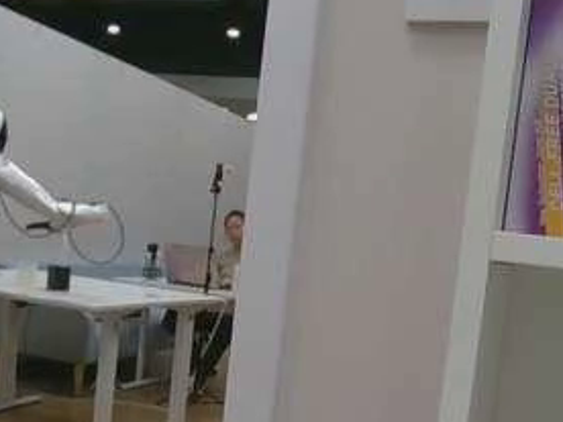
Checking: how far is point [19, 117] from my camera right now?
=> Around 482.8 centimeters.
Camera-to-point [437, 80] range?
=> Around 75.9 centimeters.
Camera-wise, point [139, 223] or point [406, 363], which is closer?
=> Point [406, 363].
